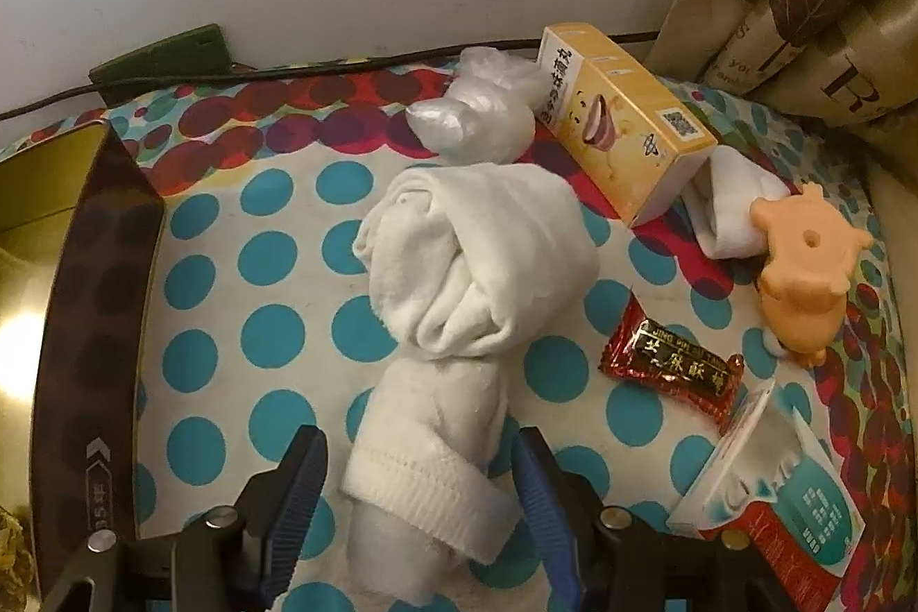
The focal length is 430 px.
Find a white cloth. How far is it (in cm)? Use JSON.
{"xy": [472, 256], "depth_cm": 10.3}
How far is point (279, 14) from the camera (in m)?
0.187
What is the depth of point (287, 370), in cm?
14.1
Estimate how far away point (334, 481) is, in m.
0.128
